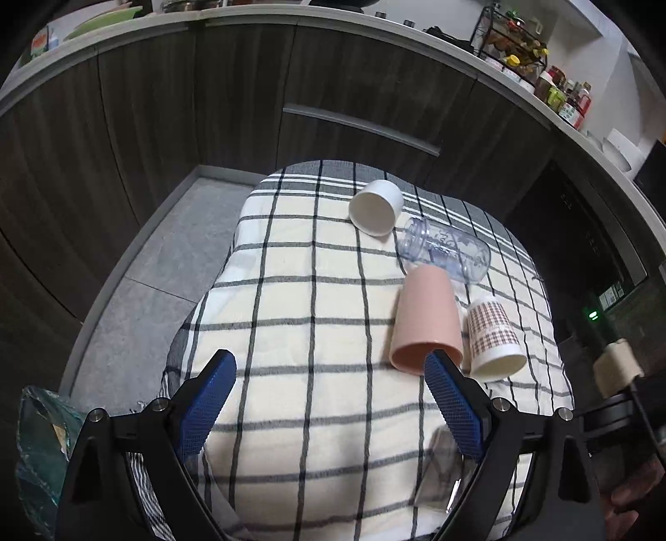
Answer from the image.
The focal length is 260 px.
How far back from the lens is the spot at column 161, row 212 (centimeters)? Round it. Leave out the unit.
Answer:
85
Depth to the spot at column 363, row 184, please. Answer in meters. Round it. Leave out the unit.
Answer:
0.44
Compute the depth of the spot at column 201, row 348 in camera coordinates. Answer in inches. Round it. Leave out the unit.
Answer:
9
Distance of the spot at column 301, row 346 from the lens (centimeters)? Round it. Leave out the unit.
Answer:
25
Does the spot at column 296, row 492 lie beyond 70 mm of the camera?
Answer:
Yes
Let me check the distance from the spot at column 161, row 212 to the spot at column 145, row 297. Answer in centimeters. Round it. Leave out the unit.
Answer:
37
